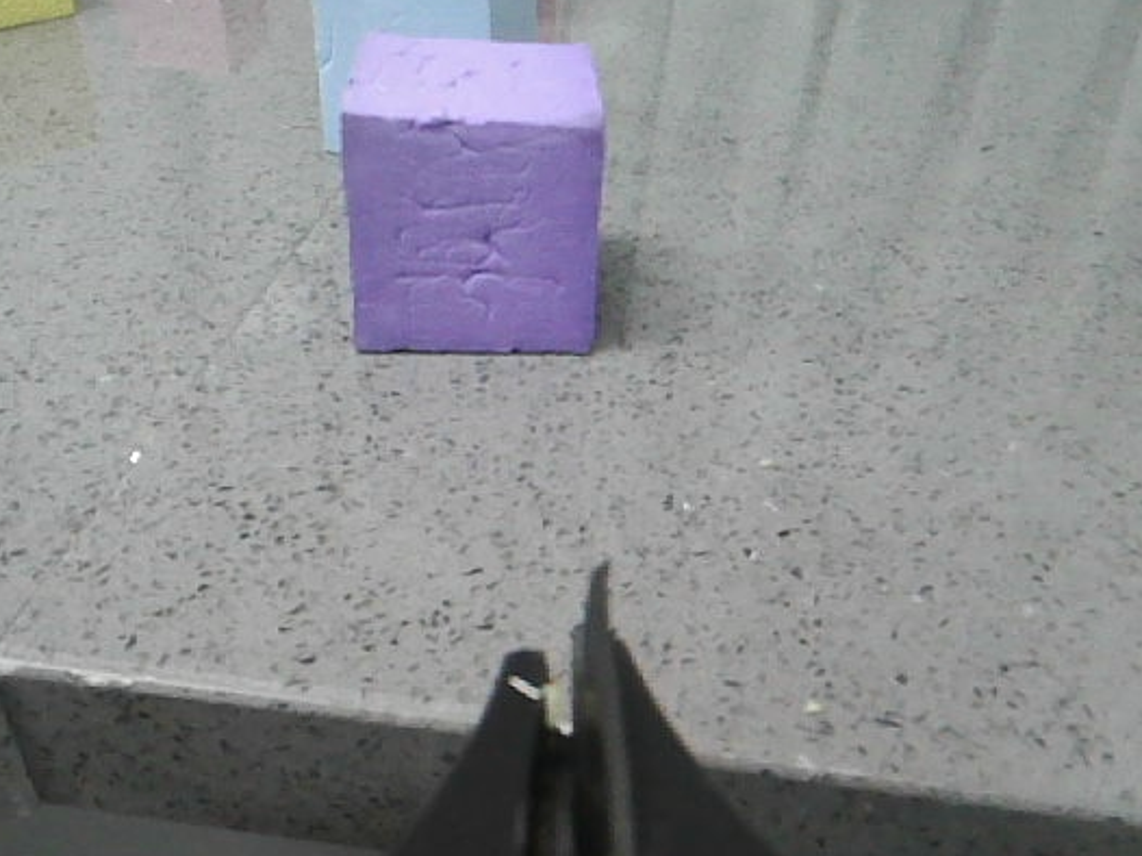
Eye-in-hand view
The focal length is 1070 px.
The camera's distance to the purple cube comes out to 24 centimeters.
The overall length of the purple cube works out to 8 centimeters.
A gripper closing on the purple cube needs an opening of about 6 centimeters.
The smoother block lies at roughly 33 centimeters from the camera.
